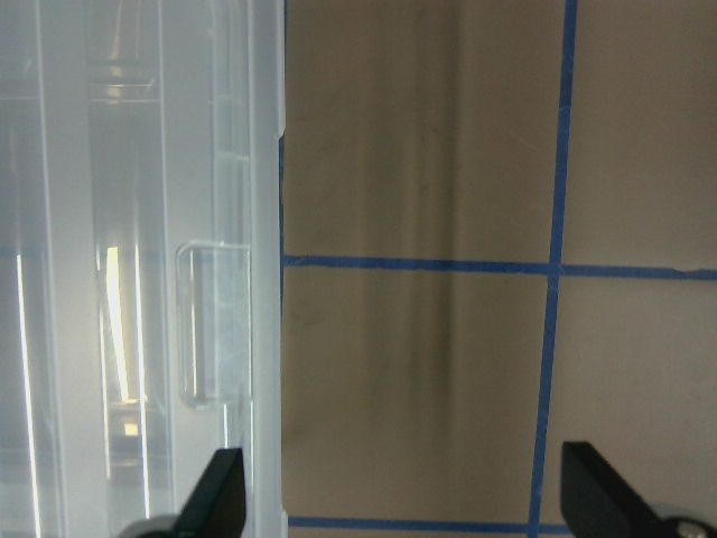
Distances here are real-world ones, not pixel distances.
1. Based on this photo, what's the distance between the spot at pixel column 76, row 326 and the spot at pixel column 427, row 471? Answer in a sentence.
I get 13.2 inches.
2. From where this photo was taken, how far away is the spot at pixel column 346, row 159? Tell me briefly.
Roughly 17.4 inches.
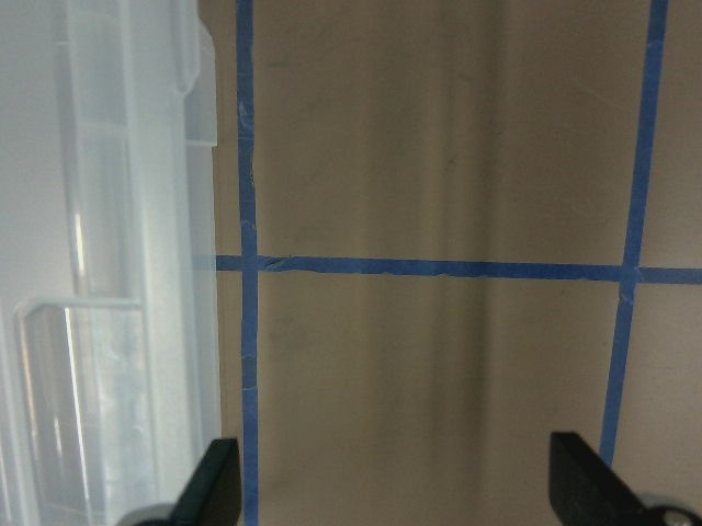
3. Based on this photo, what's the distance between the spot at pixel column 280, row 171 and the spot at pixel column 405, row 195? Answer in a sentence.
I get 3.1 inches.
4. From where this photo was taken, how far away is the spot at pixel column 355, row 444? Tell me briefly.
Roughly 13.6 inches.
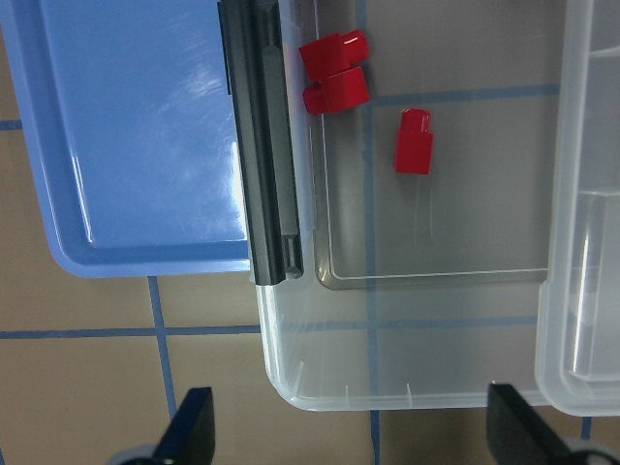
5. Based on this photo, what's the distance between the spot at pixel column 177, row 46 and the spot at pixel column 239, row 398? Answer in a sentence.
I get 15.3 inches.
6. From where this photo was taken, how far away is the spot at pixel column 105, row 334? Tell me briefly.
Roughly 20.4 inches.
